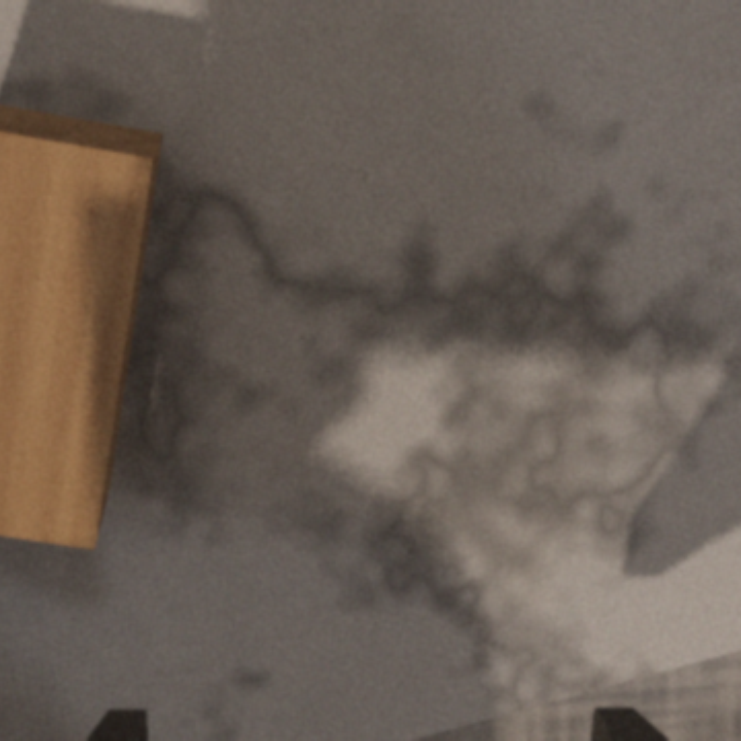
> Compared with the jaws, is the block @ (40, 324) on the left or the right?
left
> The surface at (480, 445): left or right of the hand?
right
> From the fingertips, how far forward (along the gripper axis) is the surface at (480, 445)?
2.0cm
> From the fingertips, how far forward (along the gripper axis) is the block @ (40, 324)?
0.5cm
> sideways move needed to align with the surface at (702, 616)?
right: 4.6cm
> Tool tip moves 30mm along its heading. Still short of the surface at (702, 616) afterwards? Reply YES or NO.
NO
